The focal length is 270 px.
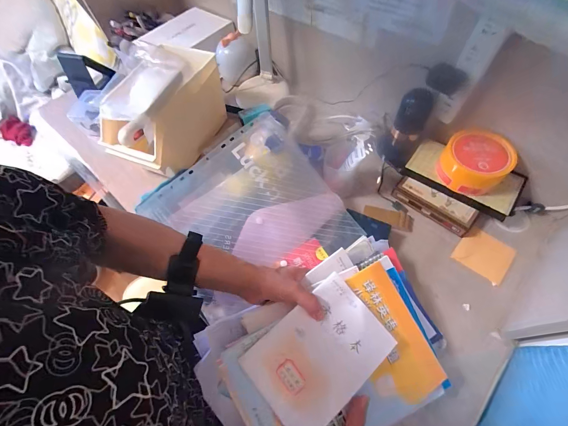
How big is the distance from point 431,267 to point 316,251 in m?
0.217

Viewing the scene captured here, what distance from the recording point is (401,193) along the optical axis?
0.572m

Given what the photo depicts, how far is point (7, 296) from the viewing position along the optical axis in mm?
167

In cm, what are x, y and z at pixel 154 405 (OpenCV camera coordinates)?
(-9.1, 13.6, 19.3)

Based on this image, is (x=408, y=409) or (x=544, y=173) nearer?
(x=408, y=409)

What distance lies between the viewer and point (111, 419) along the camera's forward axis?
17.3 centimetres

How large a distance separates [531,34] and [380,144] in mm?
292

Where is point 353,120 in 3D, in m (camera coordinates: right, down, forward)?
(0.171, -0.230, 0.676)

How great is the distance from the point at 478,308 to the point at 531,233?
196 mm

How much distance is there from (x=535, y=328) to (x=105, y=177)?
952 mm

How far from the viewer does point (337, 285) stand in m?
0.390

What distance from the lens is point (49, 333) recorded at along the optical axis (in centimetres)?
16.3

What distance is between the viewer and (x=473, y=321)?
1.527 feet

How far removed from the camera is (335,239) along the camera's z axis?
51.3 cm

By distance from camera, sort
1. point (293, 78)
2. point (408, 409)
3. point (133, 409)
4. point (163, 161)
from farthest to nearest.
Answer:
point (293, 78) > point (163, 161) > point (408, 409) > point (133, 409)

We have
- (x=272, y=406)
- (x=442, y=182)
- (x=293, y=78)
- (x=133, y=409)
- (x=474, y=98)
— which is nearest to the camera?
(x=133, y=409)

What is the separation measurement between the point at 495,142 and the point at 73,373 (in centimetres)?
63.7

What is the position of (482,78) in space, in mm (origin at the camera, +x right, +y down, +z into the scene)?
(324, -219, 446)

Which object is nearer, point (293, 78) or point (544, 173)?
point (544, 173)

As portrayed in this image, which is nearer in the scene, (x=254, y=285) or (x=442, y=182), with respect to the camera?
(x=254, y=285)

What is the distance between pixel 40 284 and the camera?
184 mm

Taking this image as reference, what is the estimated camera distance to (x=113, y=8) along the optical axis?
0.838m

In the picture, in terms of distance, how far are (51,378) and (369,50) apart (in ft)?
2.242
